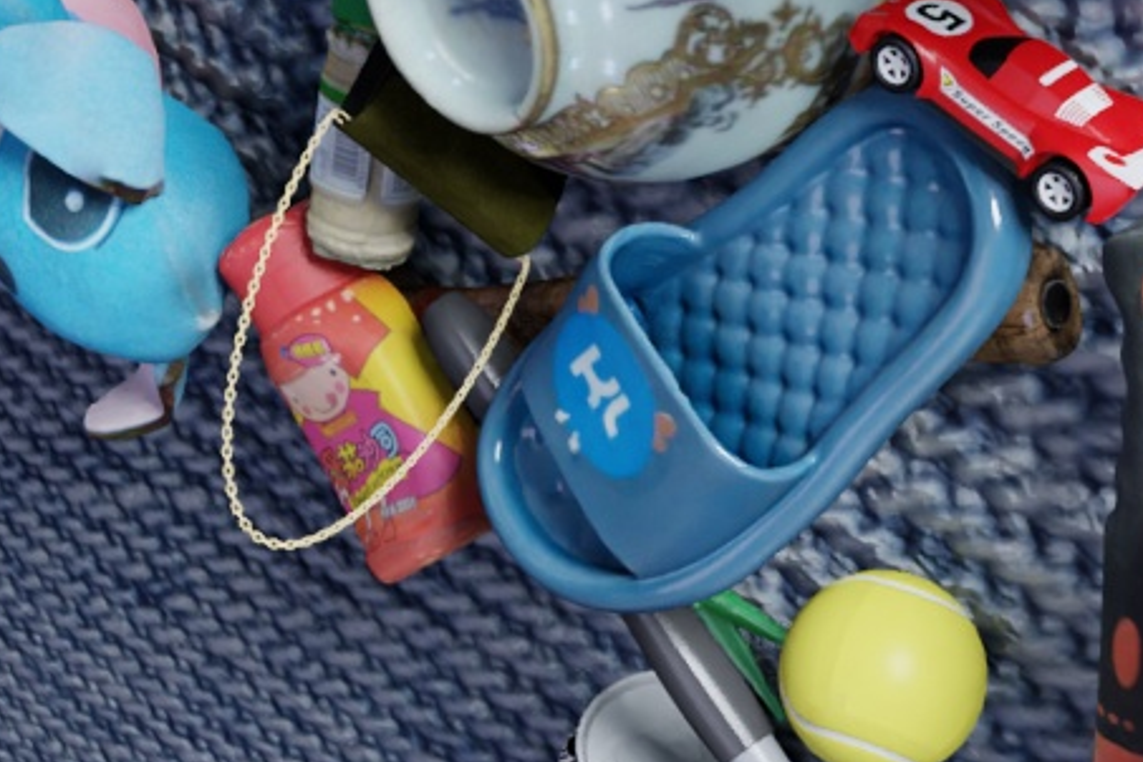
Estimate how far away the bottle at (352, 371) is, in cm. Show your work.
Edge pixels: (260, 218), (445, 558)
Physical span: about 13.6 cm
Span in the image = sqrt((445 - 260)^2 + (558 - 218)^2) = 387 px
Focal length: about 2320 px
Depth = focal length * physical span / span in the image = 2320 * 13.6 / 387 = 81.5 cm
